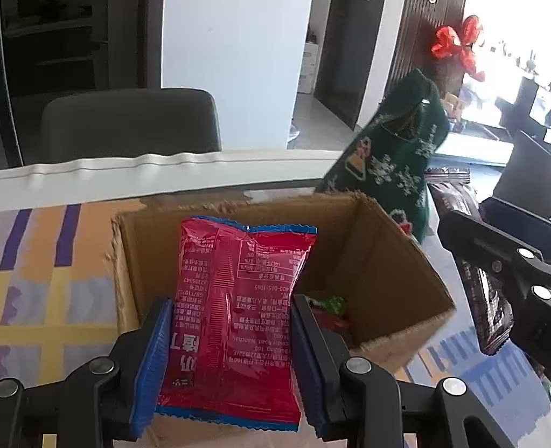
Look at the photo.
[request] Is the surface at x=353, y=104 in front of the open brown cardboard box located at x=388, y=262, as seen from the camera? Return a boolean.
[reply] False
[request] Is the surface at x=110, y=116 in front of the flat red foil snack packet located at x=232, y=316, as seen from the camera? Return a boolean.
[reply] False
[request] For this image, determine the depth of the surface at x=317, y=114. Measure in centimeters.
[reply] ~313.7 centimeters.
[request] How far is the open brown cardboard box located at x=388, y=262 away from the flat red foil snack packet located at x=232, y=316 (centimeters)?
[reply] ~22.4 centimeters.
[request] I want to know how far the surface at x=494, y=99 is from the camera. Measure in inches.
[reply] ~107.9 inches.
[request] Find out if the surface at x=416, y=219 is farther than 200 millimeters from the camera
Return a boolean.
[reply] True
